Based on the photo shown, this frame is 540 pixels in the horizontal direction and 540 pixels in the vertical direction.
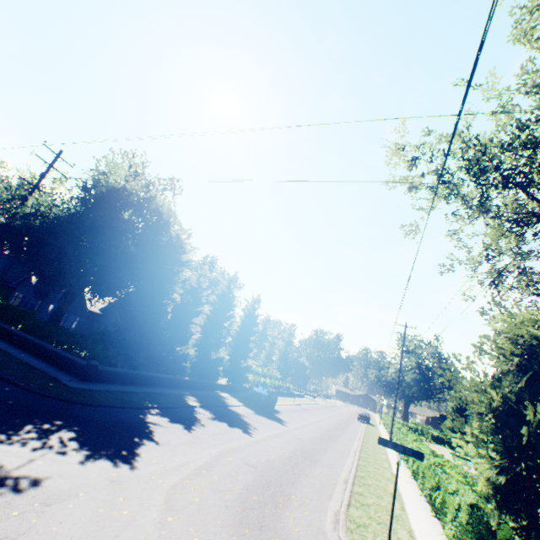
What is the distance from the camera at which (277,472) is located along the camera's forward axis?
9766 millimetres

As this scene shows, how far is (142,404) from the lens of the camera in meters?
12.2

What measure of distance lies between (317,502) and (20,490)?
7660 mm

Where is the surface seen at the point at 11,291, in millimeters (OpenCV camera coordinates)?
(-34272, 2851, 35781)

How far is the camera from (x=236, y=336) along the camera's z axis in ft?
100.0

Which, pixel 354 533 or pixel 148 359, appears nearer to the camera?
pixel 354 533

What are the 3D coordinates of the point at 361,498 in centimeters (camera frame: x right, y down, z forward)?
(326, 813, 962)

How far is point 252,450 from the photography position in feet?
37.1

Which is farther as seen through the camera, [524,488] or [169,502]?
[169,502]

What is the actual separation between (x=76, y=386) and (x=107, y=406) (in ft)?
7.72

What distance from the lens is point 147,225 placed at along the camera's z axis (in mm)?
21875

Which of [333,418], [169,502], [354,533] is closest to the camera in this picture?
[169,502]

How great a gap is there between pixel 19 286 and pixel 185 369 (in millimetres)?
28028

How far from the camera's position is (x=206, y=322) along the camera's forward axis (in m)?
24.7

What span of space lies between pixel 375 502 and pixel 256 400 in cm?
1403

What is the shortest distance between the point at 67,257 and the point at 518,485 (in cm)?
2017

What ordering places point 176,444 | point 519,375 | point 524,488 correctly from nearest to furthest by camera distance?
point 524,488 → point 519,375 → point 176,444

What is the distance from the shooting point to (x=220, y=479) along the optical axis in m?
7.68

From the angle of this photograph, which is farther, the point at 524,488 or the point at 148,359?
the point at 148,359

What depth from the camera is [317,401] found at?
5916 cm

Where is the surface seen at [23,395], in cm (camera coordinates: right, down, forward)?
(-825, 419, 902)

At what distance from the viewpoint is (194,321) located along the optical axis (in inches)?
855

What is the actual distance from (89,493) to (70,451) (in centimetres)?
179
